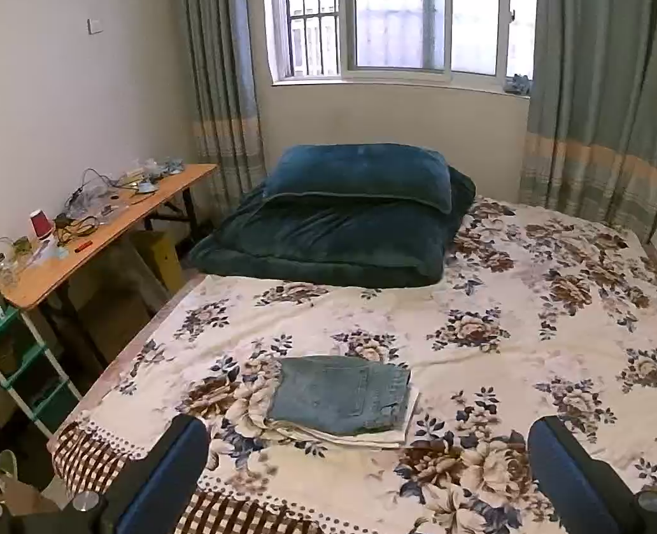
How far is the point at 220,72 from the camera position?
1.917m

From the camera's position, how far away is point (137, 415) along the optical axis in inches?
33.91

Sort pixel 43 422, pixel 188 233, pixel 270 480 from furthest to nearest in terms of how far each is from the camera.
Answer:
pixel 188 233 > pixel 43 422 > pixel 270 480

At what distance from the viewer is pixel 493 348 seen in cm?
96.3

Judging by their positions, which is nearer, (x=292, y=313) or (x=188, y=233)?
(x=292, y=313)

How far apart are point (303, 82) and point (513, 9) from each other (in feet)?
3.827

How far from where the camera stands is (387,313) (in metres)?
1.112

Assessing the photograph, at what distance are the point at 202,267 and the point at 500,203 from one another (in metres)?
1.277

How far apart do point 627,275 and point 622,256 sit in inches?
5.67

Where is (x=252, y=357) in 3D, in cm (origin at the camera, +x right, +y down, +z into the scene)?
(-20.3, 23.5, 100.3)

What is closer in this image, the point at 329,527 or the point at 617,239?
the point at 329,527

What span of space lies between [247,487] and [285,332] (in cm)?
46.6

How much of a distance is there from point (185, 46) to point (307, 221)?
1479 mm

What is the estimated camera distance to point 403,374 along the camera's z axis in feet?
2.641

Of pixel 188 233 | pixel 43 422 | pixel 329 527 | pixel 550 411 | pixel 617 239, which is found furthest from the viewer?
pixel 188 233

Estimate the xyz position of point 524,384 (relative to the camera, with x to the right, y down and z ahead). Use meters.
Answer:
(0.482, 0.285, 0.848)

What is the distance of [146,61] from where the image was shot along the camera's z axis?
1.764 m

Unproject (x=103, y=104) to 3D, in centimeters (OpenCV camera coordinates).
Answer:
(-113.5, -82.8, 160.7)

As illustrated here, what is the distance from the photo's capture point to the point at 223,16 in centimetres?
172.8

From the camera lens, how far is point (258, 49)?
192.5 cm

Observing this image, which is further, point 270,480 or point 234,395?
point 234,395

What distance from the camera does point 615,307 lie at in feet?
3.372

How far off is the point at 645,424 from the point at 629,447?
97 millimetres
